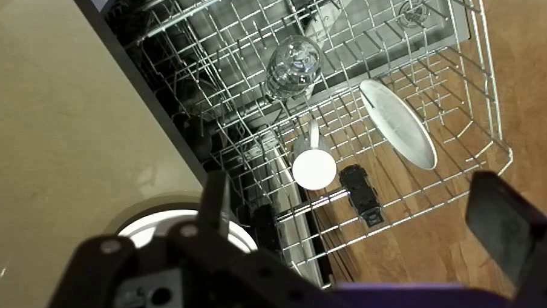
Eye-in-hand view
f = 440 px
[INFO] the white mug width, estimated (centimetres): 7
[INFO] est. length of the white mug (centimetres): 11
